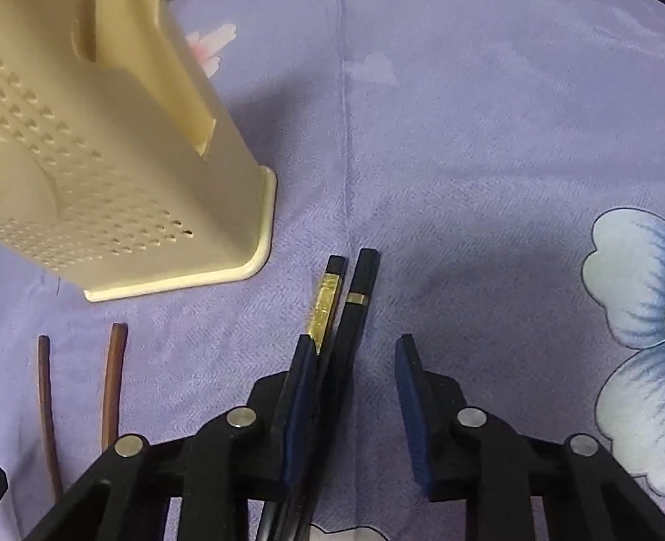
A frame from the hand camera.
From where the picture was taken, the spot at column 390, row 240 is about 0.149 m away.
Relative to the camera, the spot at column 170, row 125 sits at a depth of 0.106 m.
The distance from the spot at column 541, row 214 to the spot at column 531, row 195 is 0.010 m.
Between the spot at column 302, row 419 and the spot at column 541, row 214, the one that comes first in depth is the spot at column 302, row 419.
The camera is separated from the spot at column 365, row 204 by 0.160 m.
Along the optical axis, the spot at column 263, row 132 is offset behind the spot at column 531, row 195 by 0.068 m.
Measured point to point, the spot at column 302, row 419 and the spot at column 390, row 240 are 0.082 m apart.
